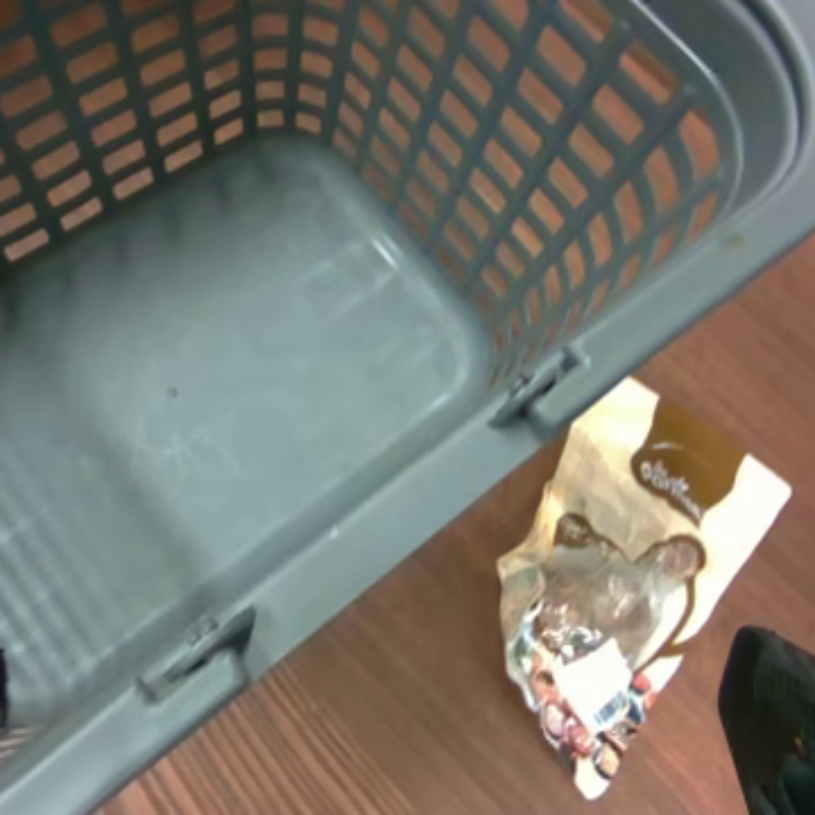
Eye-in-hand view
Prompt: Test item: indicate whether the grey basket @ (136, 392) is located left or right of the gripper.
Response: left

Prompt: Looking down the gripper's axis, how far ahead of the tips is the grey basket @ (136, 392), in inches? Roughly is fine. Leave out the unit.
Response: 13

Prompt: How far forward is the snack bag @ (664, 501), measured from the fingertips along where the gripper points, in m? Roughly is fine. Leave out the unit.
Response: 0.30

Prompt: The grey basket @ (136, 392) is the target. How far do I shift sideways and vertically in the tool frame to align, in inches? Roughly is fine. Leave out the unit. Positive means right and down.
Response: -5, 4

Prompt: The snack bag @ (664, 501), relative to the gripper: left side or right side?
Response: right

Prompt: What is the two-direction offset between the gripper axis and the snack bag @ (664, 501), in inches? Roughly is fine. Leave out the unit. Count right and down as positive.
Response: 7, 7

